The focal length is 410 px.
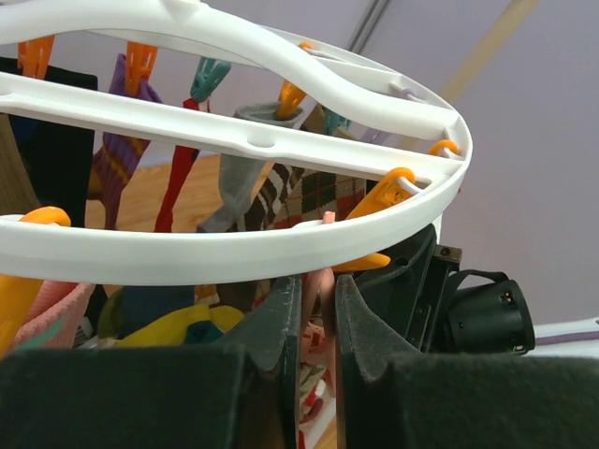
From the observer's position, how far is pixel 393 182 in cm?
16.9

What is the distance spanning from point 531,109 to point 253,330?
773mm

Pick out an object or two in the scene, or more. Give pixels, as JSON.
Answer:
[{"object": "orange clip", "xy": [380, 202]}]

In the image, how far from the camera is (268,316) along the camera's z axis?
0.318ft

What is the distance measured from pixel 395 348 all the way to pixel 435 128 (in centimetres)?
17.5

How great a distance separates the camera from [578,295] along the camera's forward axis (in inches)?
28.47

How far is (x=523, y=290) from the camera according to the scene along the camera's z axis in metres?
0.797

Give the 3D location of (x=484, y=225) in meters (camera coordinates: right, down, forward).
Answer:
(0.387, 0.003, 0.821)

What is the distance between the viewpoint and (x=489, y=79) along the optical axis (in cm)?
73.0

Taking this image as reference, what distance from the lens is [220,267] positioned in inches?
4.53

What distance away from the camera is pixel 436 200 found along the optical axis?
158 mm

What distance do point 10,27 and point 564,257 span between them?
0.837 metres

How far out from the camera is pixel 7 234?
99 millimetres

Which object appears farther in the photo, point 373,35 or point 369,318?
point 373,35

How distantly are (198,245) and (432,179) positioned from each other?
0.342ft

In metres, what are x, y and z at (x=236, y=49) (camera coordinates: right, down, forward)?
(-0.033, -0.093, 0.217)

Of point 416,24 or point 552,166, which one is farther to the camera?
point 416,24

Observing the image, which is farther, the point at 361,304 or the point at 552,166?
the point at 552,166
